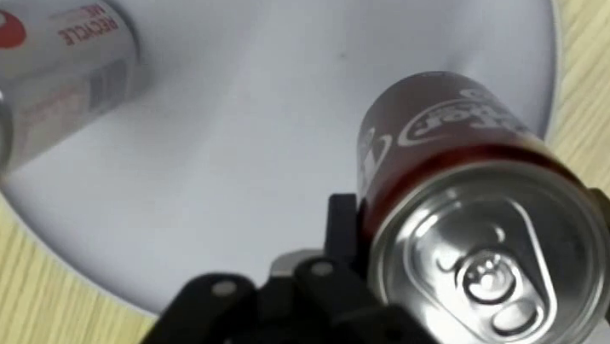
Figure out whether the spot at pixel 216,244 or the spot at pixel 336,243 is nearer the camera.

the spot at pixel 336,243

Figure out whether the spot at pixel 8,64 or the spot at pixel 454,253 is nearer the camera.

the spot at pixel 454,253

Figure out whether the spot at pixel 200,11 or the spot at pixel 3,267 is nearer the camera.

the spot at pixel 200,11

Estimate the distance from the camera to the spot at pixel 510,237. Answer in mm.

134 mm

